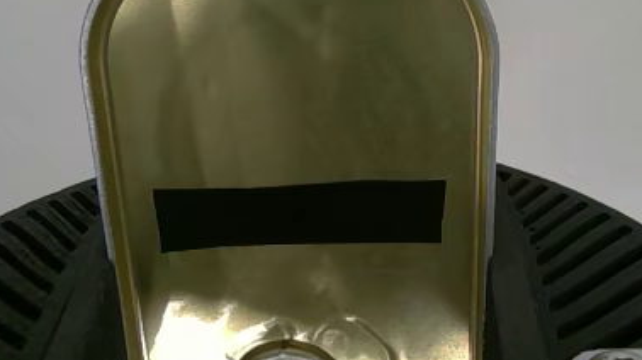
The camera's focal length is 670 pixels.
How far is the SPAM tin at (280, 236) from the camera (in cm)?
9.4
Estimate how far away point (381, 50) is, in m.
0.089
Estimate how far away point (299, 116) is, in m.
0.090
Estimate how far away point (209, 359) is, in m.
0.096
